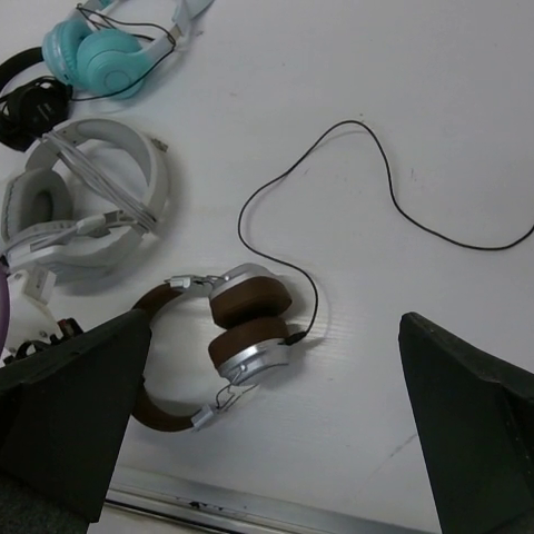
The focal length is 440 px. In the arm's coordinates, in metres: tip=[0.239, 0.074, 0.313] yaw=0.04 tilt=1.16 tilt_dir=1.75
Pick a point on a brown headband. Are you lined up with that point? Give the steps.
Brown headband: at (151, 303)
Spot straight below the gripper: (377, 361)
Error right in the picture ~ -0.247 m
Error up in the picture ~ 0.067 m
Picture right, in the arm's axes = (cos(yaw), sin(yaw)) = (cos(0.04), sin(0.04)) = (0.999, 0.040)
Picture up, in the arm's axes = (-sin(yaw), cos(yaw)) = (-0.040, 0.999)
Move = error right * picture right + error up * picture up = -0.247 * (0.999, 0.040) + 0.067 * (-0.040, 0.999) = (-0.249, 0.057) m
New position = tip + move = (0.239, 0.074) + (-0.249, 0.057) = (-0.010, 0.131) m
Length of the move = sqrt((-0.249)**2 + 0.057**2) = 0.255 m
Lined up (within 0.02 m)? 0.255 >= 0.02, so no
